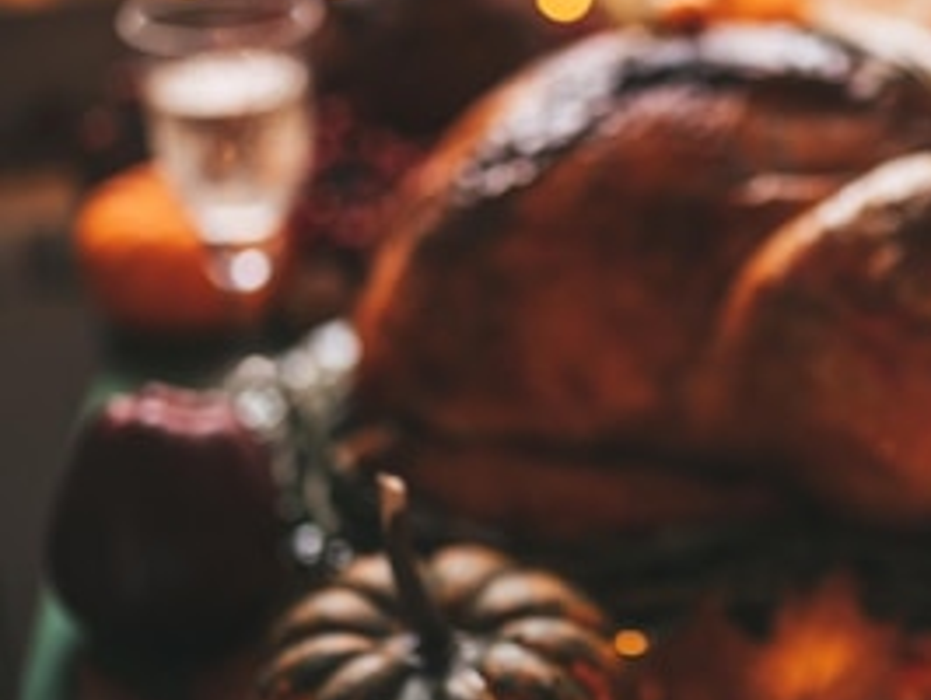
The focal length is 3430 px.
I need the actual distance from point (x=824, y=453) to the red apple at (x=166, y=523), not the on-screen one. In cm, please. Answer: 19.3 cm
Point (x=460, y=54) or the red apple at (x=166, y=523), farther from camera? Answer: Point (x=460, y=54) is deeper.
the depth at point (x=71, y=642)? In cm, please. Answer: Estimated at 102.5 cm.
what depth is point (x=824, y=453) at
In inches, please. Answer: 39.7 in.
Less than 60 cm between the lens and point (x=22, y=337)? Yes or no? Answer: No.
